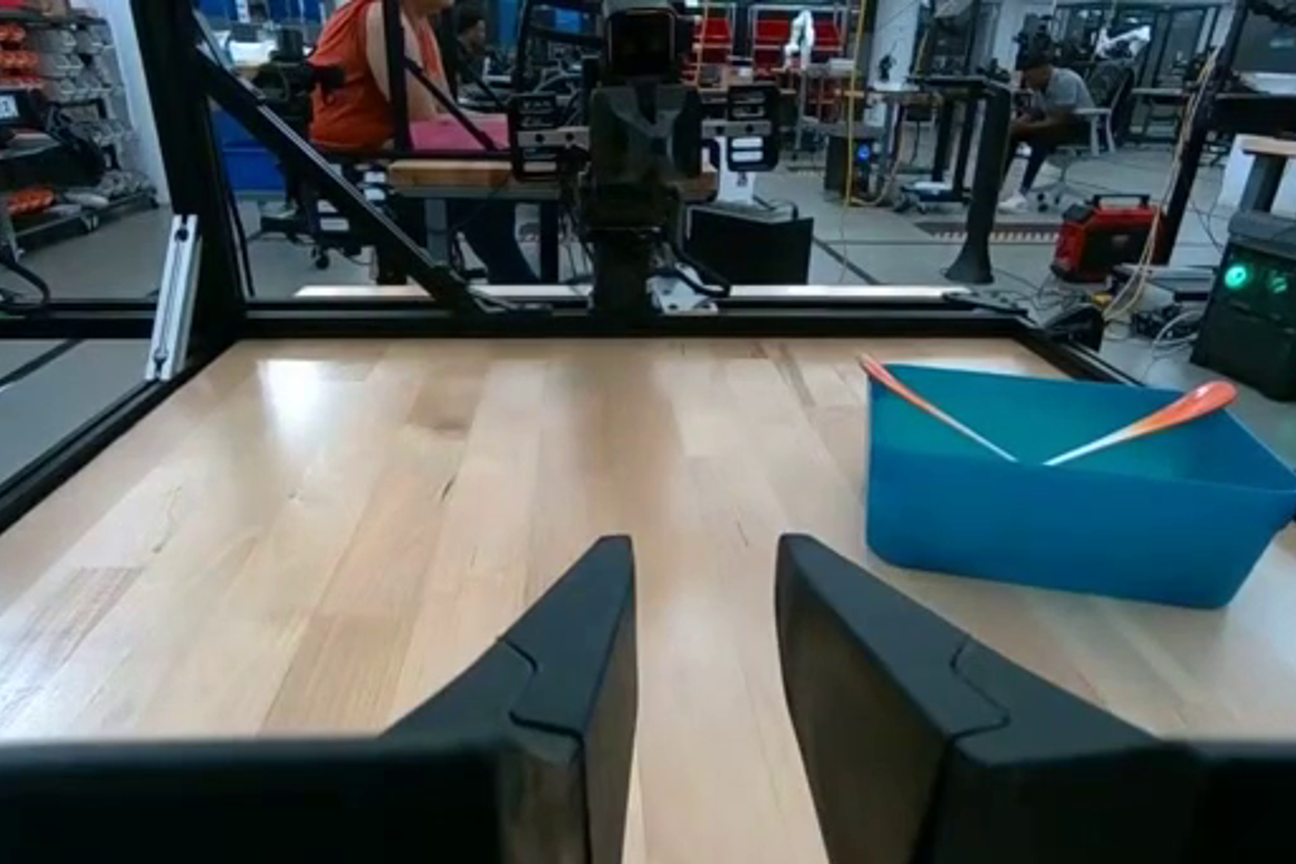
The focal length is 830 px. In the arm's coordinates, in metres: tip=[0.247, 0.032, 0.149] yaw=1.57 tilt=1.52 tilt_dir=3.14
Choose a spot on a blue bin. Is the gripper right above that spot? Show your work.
Blue bin: pixel (1145, 521)
Where the gripper would land: below the picture
Gap right in the picture ≈ 0.228 m
Gap up in the picture ≈ 0.236 m
Picture right, in the arm's axes = (cos(yaw), sin(yaw)) = (cos(1.57), sin(1.57)) = (0.001, 1.000)
Picture up, in the arm's axes = (-sin(yaw), cos(yaw)) = (-1.000, 0.001)
Move = gap right × picture right + gap up × picture up = 0.228 × (0.001, 1.000) + 0.236 × (-1.000, 0.001) = (-0.236, 0.228) m
Target = tip + move = (0.247, 0.032) + (-0.236, 0.228) = (0.011, 0.260) m
Length of the move = √((-0.236)² + 0.228²) = 0.328 m
Lined up (within 0.02 m)? 0.328 ≥ 0.02, so no
